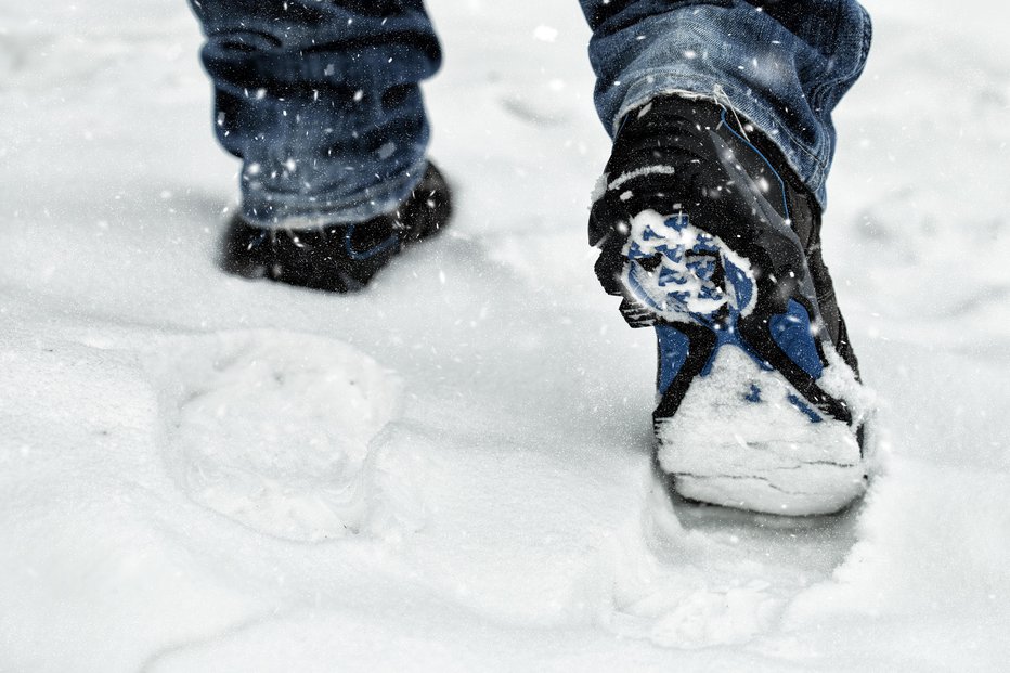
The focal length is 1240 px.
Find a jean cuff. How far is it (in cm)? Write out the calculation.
Pixel: (743, 111)
Edge pixels: (642, 74), (830, 163)
Size in the image = √((830 - 642)² + (163 - 74)²) = 208 px
True size ≈ 11.0 cm
Depth = focal length · true size / size in the image = 1240 · 11.0 / 208 = 65.6 cm
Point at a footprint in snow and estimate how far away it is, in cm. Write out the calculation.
Pixel: (286, 434)
Edge pixels: (150, 362), (421, 507)
Size in the image = √((421 - 150)² + (507 - 362)²) = 307 px
True size ≈ 18.1 cm
Depth = focal length · true size / size in the image = 1240 · 18.1 / 307 = 73.1 cm
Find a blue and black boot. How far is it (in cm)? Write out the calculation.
Pixel: (733, 311)
Edge pixels: (658, 100), (801, 513)
Size in the image = √((801 - 658)² + (513 - 100)²) = 437 px
True size ≈ 23.3 cm
Depth = focal length · true size / size in the image = 1240 · 23.3 / 437 = 66.1 cm
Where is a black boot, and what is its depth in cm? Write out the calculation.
Pixel: (338, 243)
Edge pixels: (228, 271), (451, 215)
Size in the image = √((451 - 228)² + (271 - 215)²) = 230 px
True size ≈ 16.3 cm
Depth = focal length · true size / size in the image = 1240 · 16.3 / 230 = 87.9 cm
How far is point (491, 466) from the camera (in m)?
0.700
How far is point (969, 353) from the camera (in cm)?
79.9
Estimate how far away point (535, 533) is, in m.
0.652
